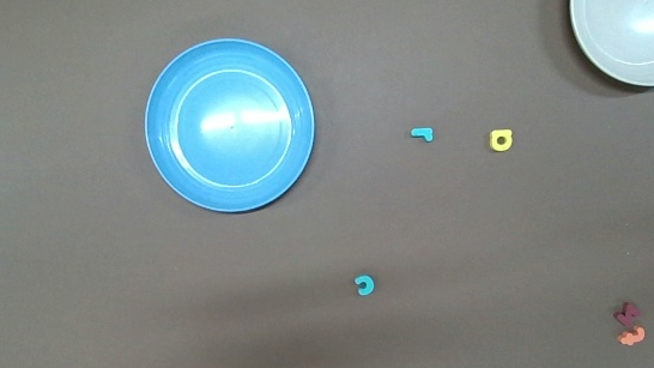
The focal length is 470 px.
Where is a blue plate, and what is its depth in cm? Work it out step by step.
Position in the image: (228, 116)
Opposite edges: (229, 40), (229, 211)
Size in the image = 211 − 40 = 171 px
Real size ≈ 19.6 cm
Depth = focal length × real size ÷ size in the image = 470 × 19.6 ÷ 171 = 53.9 cm
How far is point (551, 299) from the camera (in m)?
0.585
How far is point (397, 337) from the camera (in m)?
0.593
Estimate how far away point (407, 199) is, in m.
0.570
